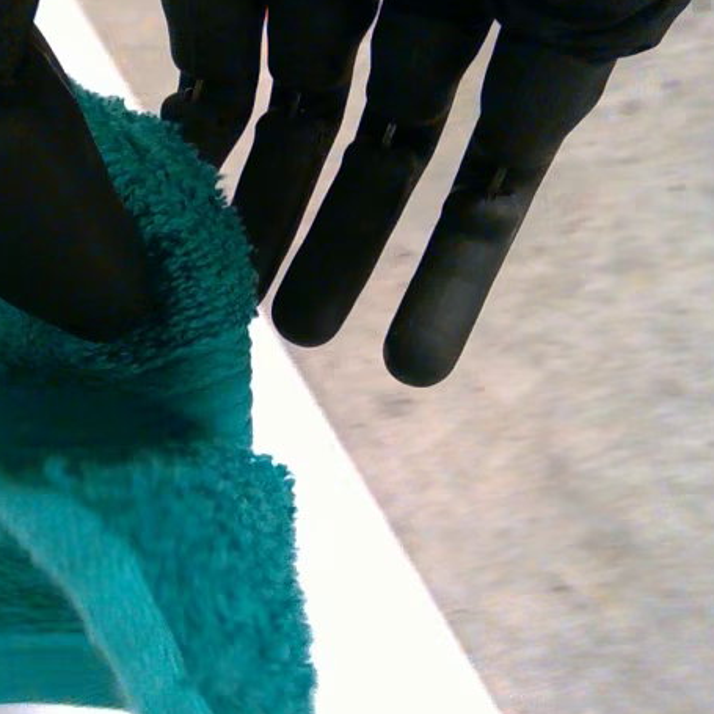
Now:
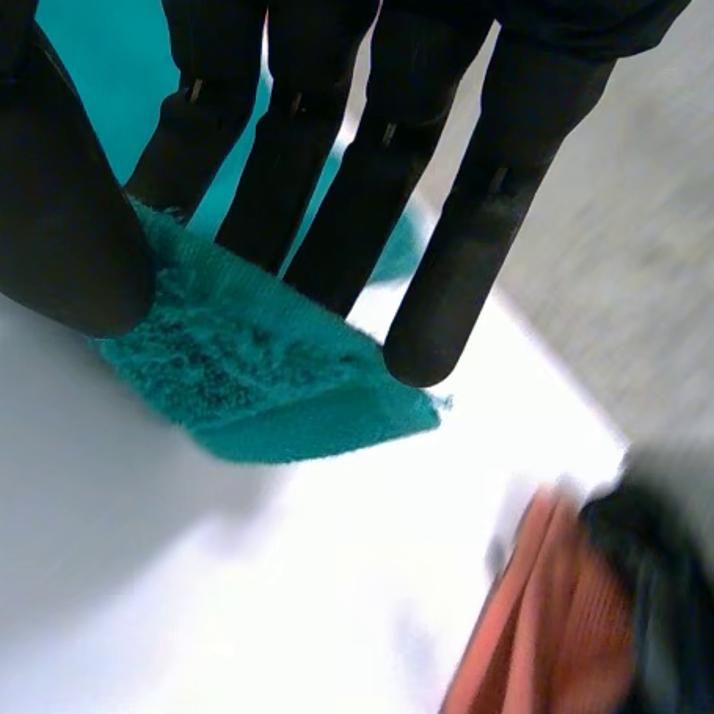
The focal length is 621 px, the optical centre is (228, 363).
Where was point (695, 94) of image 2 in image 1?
[595, 467]
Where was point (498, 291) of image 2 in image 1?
[422, 585]
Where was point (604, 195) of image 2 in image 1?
[520, 526]
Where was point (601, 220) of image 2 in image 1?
[516, 547]
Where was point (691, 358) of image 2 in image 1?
[587, 692]
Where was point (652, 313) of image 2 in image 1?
[554, 641]
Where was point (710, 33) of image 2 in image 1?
[606, 424]
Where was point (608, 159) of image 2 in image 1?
[524, 497]
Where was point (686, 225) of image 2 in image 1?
[586, 571]
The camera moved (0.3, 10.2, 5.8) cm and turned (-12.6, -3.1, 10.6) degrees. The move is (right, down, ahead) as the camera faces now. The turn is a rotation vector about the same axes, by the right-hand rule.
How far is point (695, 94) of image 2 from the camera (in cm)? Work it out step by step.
Match in image 1: (595, 467)
Lens distortion: too large to triangulate
Depth by eye ≈ 41.8 cm
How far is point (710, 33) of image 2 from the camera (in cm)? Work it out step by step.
Match in image 1: (606, 424)
Lens distortion: small
Without the rotation = (606, 424) rotated by (12.6, 3.1, -10.6) degrees = (652, 209)
Disparity in y = 209 − 33 = 176 px
Pixels from centre = 209 − 363 = -154 px
Depth = (focal length × move down − pixels from centre × move ahead) ÷ disparity = (621 × 10.2 − (-154) × 5.8) ÷ 176 = (6334.2 − (-893.2)) ÷ 176 = 7227.4 ÷ 176 = 41.1 cm
